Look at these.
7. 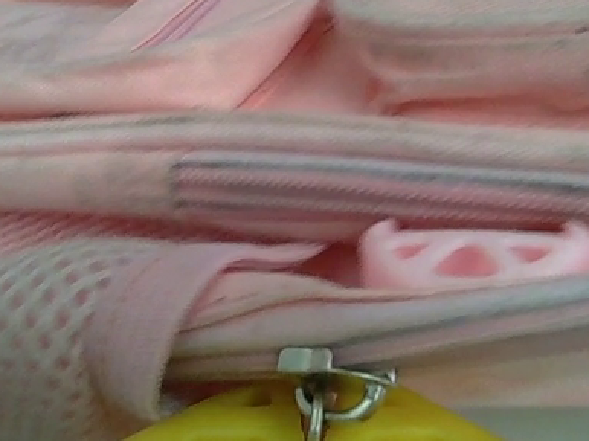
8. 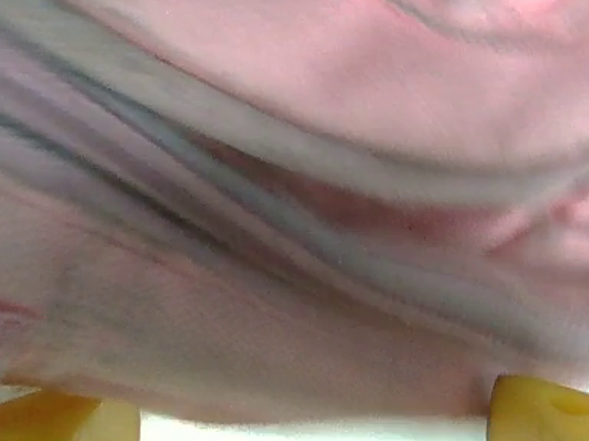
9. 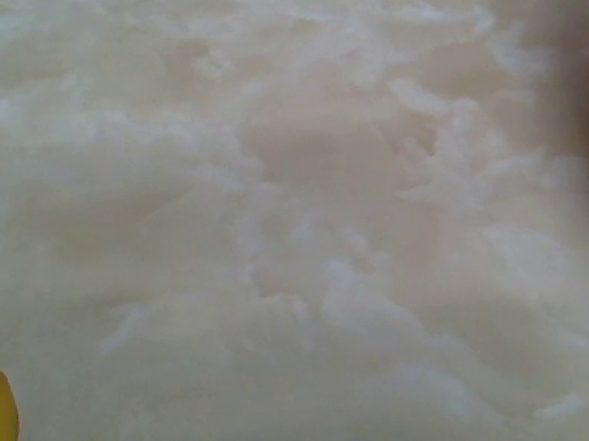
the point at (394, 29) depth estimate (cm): 25.3
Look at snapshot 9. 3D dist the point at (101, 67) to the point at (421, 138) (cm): 12.8
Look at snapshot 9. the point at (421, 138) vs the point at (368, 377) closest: point at (368, 377)
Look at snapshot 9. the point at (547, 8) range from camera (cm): 26.4
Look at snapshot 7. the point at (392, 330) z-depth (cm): 8.2
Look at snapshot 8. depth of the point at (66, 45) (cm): 7.8
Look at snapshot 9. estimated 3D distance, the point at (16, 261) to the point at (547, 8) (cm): 24.1
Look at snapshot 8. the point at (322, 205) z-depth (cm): 9.7
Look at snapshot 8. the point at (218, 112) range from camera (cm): 8.6
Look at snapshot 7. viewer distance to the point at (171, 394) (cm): 8.8
